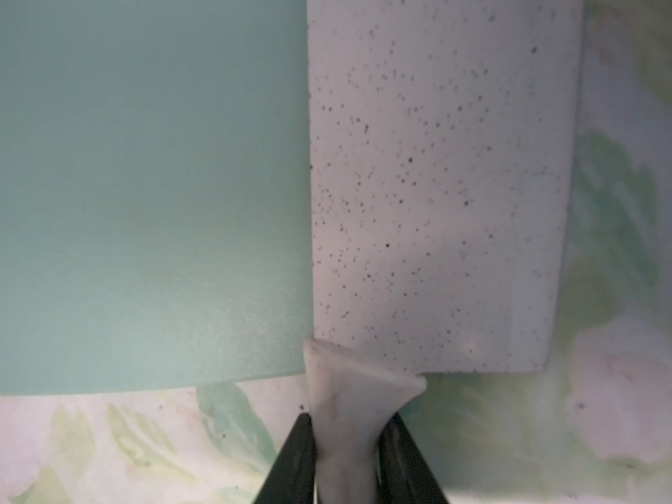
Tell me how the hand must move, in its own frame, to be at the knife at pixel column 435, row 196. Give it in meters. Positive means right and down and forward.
[0.026, -0.067, 0.017]
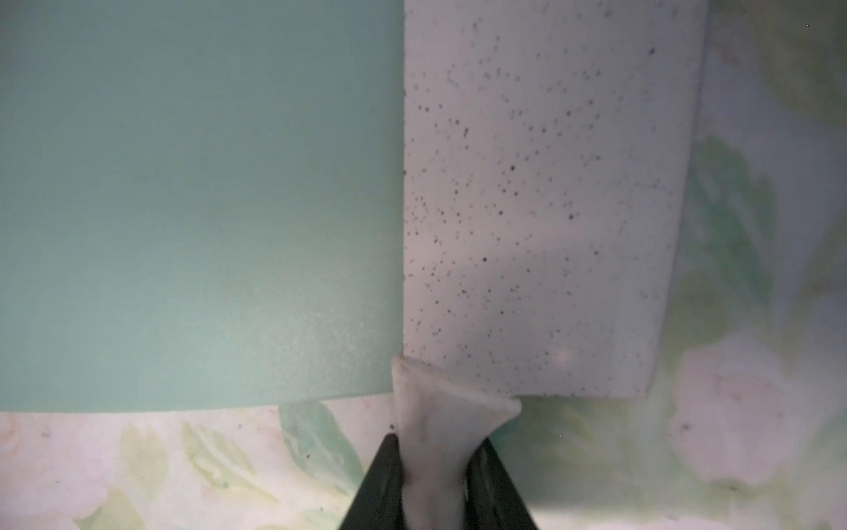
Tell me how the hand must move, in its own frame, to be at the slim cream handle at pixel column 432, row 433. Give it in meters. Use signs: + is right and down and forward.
[0.001, -0.015, -0.008]
